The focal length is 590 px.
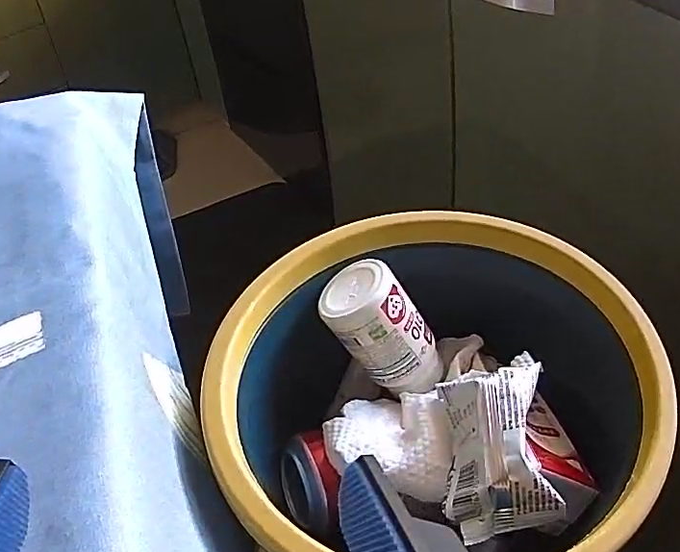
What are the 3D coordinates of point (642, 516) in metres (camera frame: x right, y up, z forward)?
(0.130, -0.090, 0.206)

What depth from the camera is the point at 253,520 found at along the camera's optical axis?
0.215 metres

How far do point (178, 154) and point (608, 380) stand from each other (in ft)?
5.475

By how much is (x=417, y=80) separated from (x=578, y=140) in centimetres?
28.8

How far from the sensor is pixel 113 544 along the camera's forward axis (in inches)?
6.48

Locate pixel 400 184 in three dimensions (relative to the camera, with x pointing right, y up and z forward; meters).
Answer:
(0.102, 0.149, 0.963)

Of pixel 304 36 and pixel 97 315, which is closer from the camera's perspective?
pixel 97 315

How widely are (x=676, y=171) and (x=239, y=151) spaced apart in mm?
1429

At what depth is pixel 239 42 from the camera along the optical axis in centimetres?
134.9

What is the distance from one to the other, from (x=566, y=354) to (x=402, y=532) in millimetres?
272

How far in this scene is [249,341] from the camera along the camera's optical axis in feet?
0.992

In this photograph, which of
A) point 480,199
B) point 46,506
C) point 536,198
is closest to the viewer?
point 46,506

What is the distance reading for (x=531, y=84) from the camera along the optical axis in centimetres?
59.1

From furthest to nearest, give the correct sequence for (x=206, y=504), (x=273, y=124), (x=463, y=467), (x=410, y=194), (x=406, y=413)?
1. (x=273, y=124)
2. (x=410, y=194)
3. (x=406, y=413)
4. (x=463, y=467)
5. (x=206, y=504)

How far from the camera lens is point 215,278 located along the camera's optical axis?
1302 mm

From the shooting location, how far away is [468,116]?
0.721 metres

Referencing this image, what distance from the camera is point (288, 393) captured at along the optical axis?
0.341 meters

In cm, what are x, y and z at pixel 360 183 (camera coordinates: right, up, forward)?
(4.1, 17.1, 109.7)

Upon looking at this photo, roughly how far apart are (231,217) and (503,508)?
1300 millimetres

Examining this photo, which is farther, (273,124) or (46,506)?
(273,124)

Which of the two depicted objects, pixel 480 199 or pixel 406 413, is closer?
pixel 406 413

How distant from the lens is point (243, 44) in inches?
52.30

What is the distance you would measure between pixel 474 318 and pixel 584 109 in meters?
0.302
